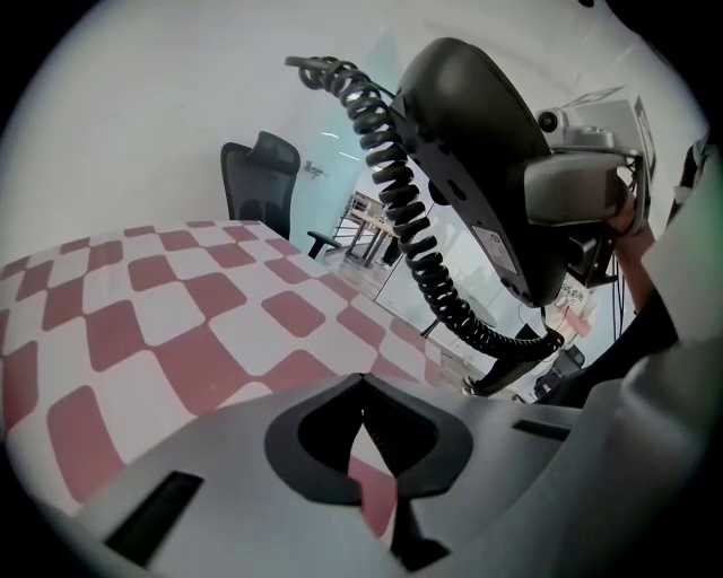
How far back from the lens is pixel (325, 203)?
1515 mm or so.
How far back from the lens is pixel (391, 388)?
85 mm or so.
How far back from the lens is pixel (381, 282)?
2735 mm or so.
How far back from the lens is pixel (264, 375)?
147 mm or so.
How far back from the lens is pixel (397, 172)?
72 mm or so.
